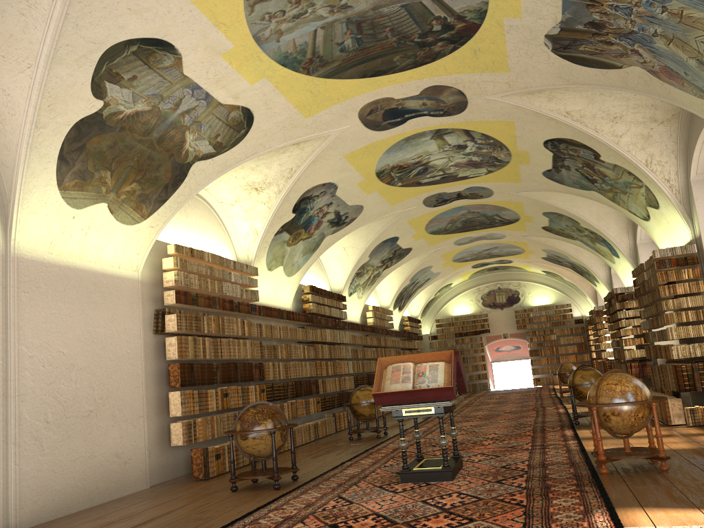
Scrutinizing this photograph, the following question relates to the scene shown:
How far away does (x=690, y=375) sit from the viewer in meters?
12.9

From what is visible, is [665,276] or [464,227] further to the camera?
[464,227]

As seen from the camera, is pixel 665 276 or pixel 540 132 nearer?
pixel 665 276

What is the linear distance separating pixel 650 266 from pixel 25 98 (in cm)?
1357

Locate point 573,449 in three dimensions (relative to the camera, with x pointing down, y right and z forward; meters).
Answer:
(3.10, 3.96, 10.89)

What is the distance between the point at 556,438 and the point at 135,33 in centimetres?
1085

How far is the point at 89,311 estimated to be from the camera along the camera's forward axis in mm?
10742

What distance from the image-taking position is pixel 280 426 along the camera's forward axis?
1042 centimetres

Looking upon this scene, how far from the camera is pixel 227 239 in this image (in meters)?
16.4

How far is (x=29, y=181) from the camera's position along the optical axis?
927 centimetres

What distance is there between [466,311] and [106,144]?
32.4 meters

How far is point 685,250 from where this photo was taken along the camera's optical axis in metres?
13.3

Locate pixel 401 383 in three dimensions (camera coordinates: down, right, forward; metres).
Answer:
(1.66, 0.76, 9.39)

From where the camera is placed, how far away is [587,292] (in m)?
36.1

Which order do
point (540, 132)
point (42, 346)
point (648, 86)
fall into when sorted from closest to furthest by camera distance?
point (42, 346) → point (648, 86) → point (540, 132)

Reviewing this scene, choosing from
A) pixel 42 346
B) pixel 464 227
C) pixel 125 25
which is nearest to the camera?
pixel 125 25

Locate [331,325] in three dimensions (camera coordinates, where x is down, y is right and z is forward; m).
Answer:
(1.74, -0.74, 21.56)

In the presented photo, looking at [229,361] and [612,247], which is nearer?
[229,361]

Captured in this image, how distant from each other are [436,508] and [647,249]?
16553mm

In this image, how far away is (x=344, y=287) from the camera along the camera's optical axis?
24.0 metres

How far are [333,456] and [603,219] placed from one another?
1309 centimetres

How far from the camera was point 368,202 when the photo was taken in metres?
19.2

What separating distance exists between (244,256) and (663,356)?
425 inches
